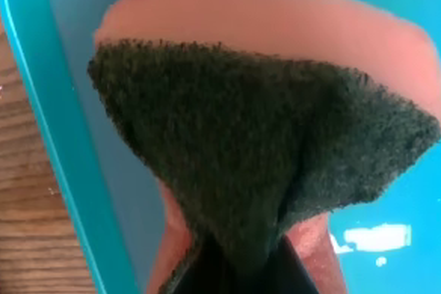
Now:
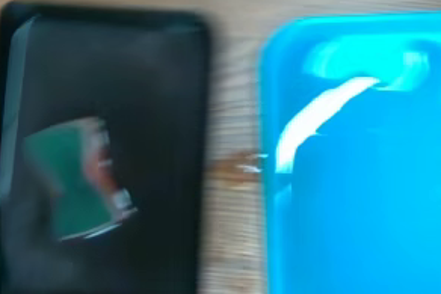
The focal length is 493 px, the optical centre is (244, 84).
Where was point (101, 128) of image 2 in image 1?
out of view
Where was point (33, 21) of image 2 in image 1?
out of view
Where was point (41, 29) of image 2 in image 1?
out of view
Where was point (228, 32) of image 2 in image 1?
out of view
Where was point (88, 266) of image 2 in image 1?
out of view
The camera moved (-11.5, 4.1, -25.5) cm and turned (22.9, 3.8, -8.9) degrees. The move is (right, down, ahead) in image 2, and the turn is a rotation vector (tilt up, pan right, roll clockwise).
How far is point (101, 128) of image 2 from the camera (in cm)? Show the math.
Same point in image 1: out of view, so can't triangulate
Depth by eye ≈ 42.7 cm
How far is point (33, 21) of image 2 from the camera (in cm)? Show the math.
Same point in image 1: out of view, so can't triangulate
Depth by eye ≈ 43.0 cm
